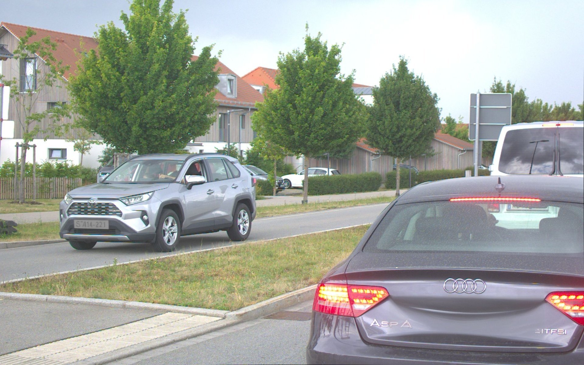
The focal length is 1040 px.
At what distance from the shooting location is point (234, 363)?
26.2 ft

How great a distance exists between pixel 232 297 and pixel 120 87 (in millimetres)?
20337

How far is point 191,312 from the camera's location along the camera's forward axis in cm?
1001

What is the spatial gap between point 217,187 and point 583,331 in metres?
14.3

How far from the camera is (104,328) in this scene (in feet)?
30.3

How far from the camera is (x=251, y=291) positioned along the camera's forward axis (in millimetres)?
11154

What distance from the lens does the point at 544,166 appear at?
12689 millimetres

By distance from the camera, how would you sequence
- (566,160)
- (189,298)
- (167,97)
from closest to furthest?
(189,298), (566,160), (167,97)

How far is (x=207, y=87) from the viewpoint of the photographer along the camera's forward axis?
30652mm

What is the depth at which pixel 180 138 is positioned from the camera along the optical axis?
3056 centimetres

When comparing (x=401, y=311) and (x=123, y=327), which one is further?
(x=123, y=327)

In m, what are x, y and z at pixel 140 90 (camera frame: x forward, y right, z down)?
(29.98, -4.30, -2.52)

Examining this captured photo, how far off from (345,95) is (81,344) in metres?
33.0

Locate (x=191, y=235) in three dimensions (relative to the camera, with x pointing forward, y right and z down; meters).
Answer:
(17.67, -1.67, 0.95)

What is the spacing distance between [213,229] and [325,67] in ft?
77.3

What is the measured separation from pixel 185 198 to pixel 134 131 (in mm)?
13554

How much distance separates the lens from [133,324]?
31.2 ft

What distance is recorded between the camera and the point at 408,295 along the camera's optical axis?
4.74 m

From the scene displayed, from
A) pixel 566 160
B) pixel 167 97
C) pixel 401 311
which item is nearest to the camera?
pixel 401 311

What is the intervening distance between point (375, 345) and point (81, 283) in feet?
25.3

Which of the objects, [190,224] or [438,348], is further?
[190,224]

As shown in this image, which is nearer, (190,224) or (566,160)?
(566,160)

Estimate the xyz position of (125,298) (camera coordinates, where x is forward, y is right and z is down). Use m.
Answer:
(10.69, -1.69, 1.22)
